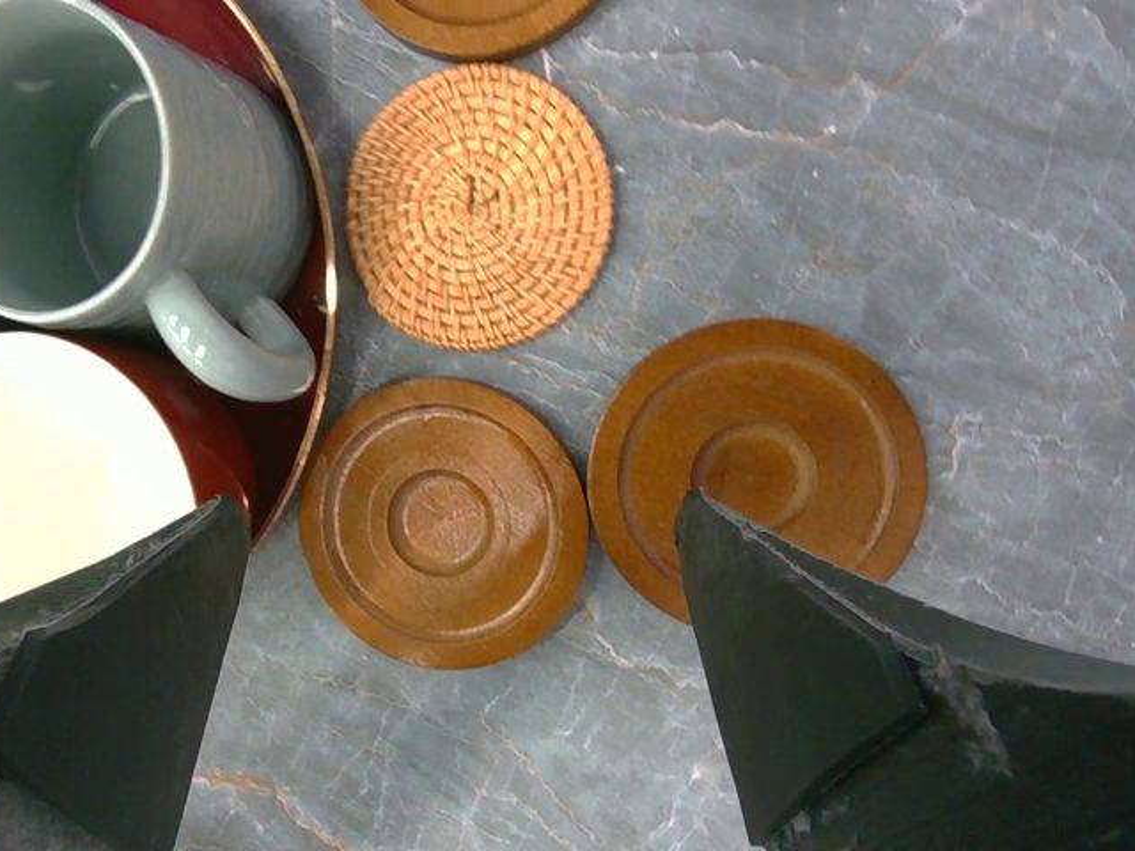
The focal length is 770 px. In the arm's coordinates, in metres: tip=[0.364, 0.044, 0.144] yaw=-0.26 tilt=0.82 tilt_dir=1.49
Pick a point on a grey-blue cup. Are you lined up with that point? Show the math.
Grey-blue cup: at (101, 169)
Going straight down, the gripper lands at: (528, 446)
Offset right in the image ≈ -0.167 m
Offset up in the image ≈ 0.104 m
Image right, in the arm's axes = (cos(yaw), sin(yaw)) = (cos(-0.26), sin(-0.26)) = (0.966, -0.257)
Image up, in the arm's axes = (-sin(yaw), cos(yaw)) = (0.257, 0.966)
Move = offset right · image right + offset up · image up = -0.167 · (0.966, -0.257) + 0.104 · (0.257, 0.966) = (-0.135, 0.143) m
New position = tip + move = (0.364, 0.044) + (-0.135, 0.143) = (0.229, 0.187) m
Distance to move = √((-0.135)² + 0.143²) = 0.197 m
Lined up (within 0.02 m)? 0.197 ≥ 0.02, so no
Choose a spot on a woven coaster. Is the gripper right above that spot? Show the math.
Woven coaster: at (481, 202)
Going straight down, the gripper lands at: (528, 446)
Offset right in the image ≈ -0.018 m
Offset up in the image ≈ 0.086 m
Image right, in the arm's axes = (cos(yaw), sin(yaw)) = (cos(-0.26), sin(-0.26)) = (0.966, -0.257)
Image up, in the arm's axes = (-sin(yaw), cos(yaw)) = (0.257, 0.966)
Move = offset right · image right + offset up · image up = -0.018 · (0.966, -0.257) + 0.086 · (0.257, 0.966) = (0.005, 0.088) m
New position = tip + move = (0.364, 0.044) + (0.005, 0.088) = (0.369, 0.132) m
Distance to move = √(0.005² + 0.088²) = 0.088 m
Lined up (within 0.02 m)? 0.088 ≥ 0.02, so no
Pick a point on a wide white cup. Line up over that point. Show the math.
Wide white cup: at (31, 470)
Going straight down, the gripper lands at: (528, 446)
Offset right in the image ≈ -0.147 m
Offset up in the image ≈ -0.004 m
Image right, in the arm's axes = (cos(yaw), sin(yaw)) = (cos(-0.26), sin(-0.26)) = (0.966, -0.257)
Image up, in the arm's axes = (-sin(yaw), cos(yaw)) = (0.257, 0.966)
Move = offset right · image right + offset up · image up = -0.147 · (0.966, -0.257) + (-0.004) · (0.257, 0.966) = (-0.143, 0.034) m
New position = tip + move = (0.364, 0.044) + (-0.143, 0.034) = (0.221, 0.078) m
Distance to move = √((-0.143)² + 0.034²) = 0.147 m
Already lined up (within 0.02 m)? 0.147 ≥ 0.02, so no
